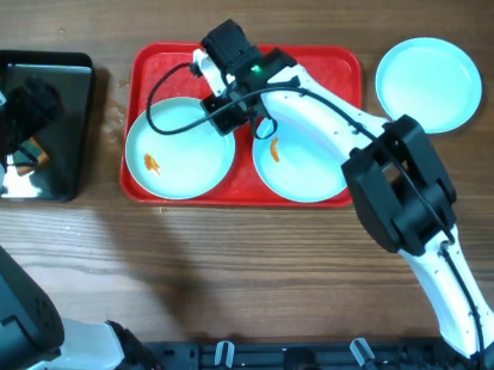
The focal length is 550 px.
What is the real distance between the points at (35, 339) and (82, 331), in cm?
17.5
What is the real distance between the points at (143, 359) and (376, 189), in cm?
40.2
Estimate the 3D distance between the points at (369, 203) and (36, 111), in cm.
49.4
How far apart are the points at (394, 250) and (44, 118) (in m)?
0.514
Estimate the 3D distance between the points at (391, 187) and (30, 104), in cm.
51.7
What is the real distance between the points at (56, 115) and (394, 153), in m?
0.492
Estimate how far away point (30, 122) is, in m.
0.768
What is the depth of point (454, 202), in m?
0.589
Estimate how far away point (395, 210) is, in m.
0.556
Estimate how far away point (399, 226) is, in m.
0.562
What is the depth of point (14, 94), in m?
0.754
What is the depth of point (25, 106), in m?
0.760
